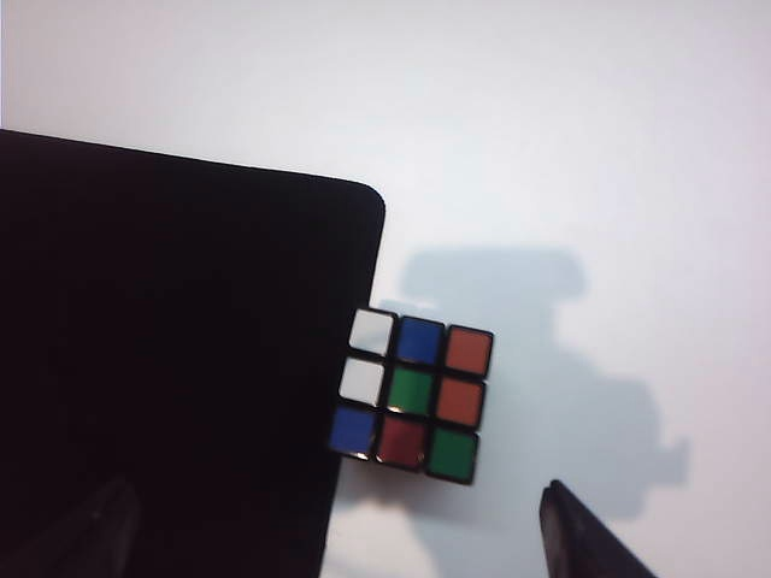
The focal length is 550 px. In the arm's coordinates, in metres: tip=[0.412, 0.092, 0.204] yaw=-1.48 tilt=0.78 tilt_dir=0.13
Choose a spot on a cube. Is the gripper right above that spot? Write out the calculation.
Cube: pixel (411, 391)
Going straight down, the gripper lands at: (382, 456)
Error right in the picture ≈ 0.010 m
Error up in the picture ≈ 0.023 m
Picture right, in the arm's axes = (cos(yaw), sin(yaw)) = (cos(-1.48), sin(-1.48)) = (0.091, -0.996)
Picture up, in the arm's axes = (-sin(yaw), cos(yaw)) = (0.996, 0.091)
Move = error right × picture right + error up × picture up = 0.010 × (0.091, -0.996) + 0.023 × (0.996, 0.091) = (0.024, -0.008) m
Target = tip + move = (0.412, 0.092) + (0.024, -0.008) = (0.436, 0.084) m
Distance to move = √(0.024² + (-0.008)²) = 0.025 m
Lined up (within 0.02 m)? 0.025 ≥ 0.02, so no
